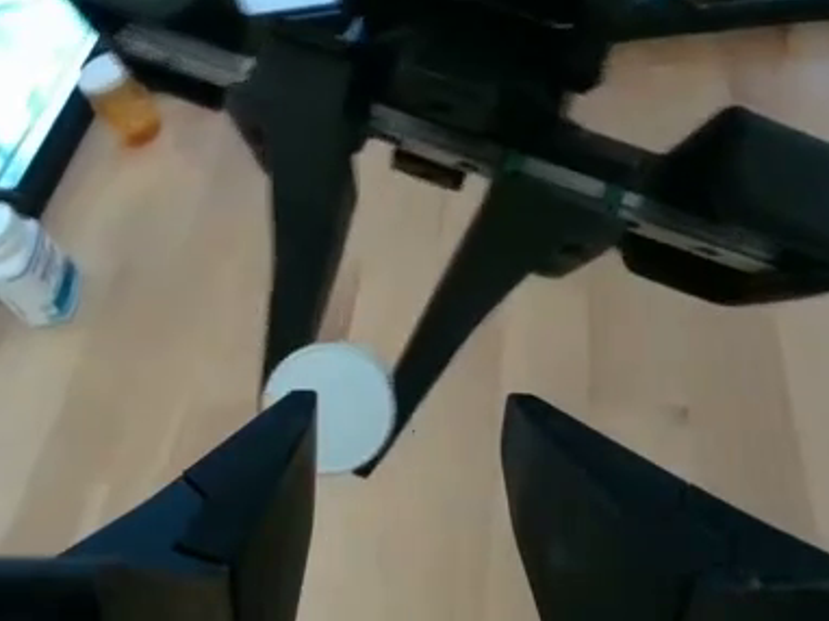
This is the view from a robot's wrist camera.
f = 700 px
With image x growing to the right, if the target is the round cap near <330, 368> and the gripper is at the labelled white bottle near <27, 270>, is the error (target x minus gripper x) positive or negative?
Answer: Positive.
Stretching a string straight from the camera to each, which of the labelled white bottle near <27, 270> or the round cap near <330, 368> needs less string?
Answer: The round cap.
Along the camera's left-right direction, which way would the labelled white bottle near <27, 270> have to move to get closer to the round cap near <330, 368>: right or left?
Answer: Right.
If the gripper ignored the item closer to the image's top edge, which of the round cap near <330, 368> or the labelled white bottle near <27, 270> would it pick?
Answer: The round cap.
